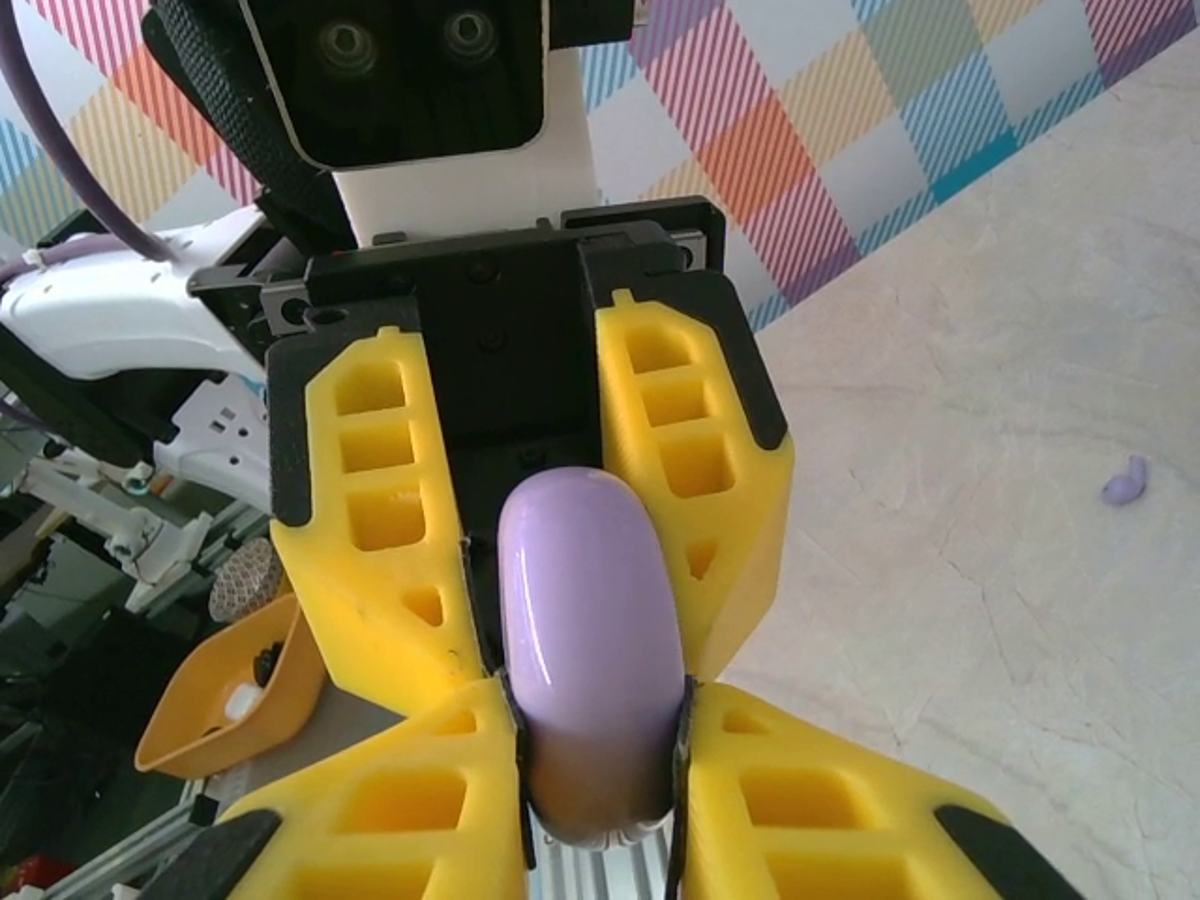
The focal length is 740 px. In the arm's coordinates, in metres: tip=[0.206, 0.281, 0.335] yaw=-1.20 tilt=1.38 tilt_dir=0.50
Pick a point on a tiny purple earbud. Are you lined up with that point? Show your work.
Tiny purple earbud: pixel (1127, 486)
Spot straight below the gripper: (602, 730)
Offset right in the image ≈ 0.139 m
Offset up in the image ≈ 0.249 m
Image right, in the arm's axes = (cos(yaw), sin(yaw)) = (cos(-1.20), sin(-1.20)) = (0.362, -0.932)
Image up, in the arm's axes = (-sin(yaw), cos(yaw)) = (0.932, 0.362)
Move = offset right · image right + offset up · image up = 0.139 · (0.362, -0.932) + 0.249 · (0.932, 0.362) = (0.282, -0.039) m
Target = tip + move = (0.206, 0.281) + (0.282, -0.039) = (0.488, 0.242) m
Distance to move = √(0.282² + (-0.039)²) = 0.285 m
Lined up (within 0.02 m)? 0.285 ≥ 0.02, so no
